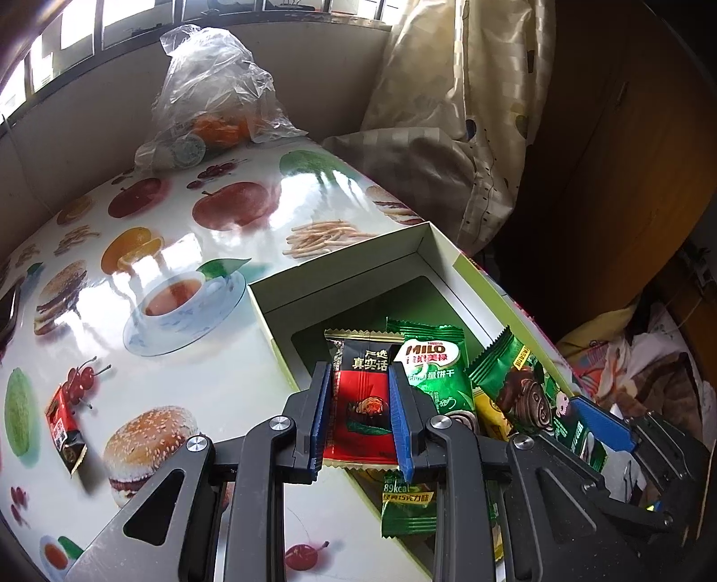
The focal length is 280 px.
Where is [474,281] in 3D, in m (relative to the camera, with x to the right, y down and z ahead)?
(0.088, -0.014, 0.191)

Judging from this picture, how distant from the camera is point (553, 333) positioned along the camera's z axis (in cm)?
78.2

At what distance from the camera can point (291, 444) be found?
0.243 feet

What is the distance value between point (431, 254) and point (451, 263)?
0.072ft

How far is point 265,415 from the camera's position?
146 mm

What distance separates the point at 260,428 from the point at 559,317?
0.973 m

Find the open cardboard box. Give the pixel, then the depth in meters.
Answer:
[430, 244], 0.216 meters

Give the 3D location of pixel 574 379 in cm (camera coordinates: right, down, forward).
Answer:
(19.8, 7.1, 18.5)

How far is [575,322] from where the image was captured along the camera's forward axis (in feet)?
2.288

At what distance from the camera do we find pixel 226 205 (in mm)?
245

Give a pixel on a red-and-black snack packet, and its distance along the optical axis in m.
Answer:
(361,403), 0.108 m

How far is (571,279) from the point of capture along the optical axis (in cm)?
66.1

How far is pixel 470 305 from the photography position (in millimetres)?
204

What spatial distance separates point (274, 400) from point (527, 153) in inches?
27.84

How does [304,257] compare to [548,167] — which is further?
[548,167]

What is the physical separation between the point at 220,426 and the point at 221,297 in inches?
3.69

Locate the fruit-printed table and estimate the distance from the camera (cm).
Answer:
(179, 233), 21.7 cm

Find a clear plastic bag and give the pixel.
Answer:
(211, 90)

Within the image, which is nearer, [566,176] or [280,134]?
[280,134]

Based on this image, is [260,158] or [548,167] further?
[548,167]

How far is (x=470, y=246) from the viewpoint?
50.8 centimetres
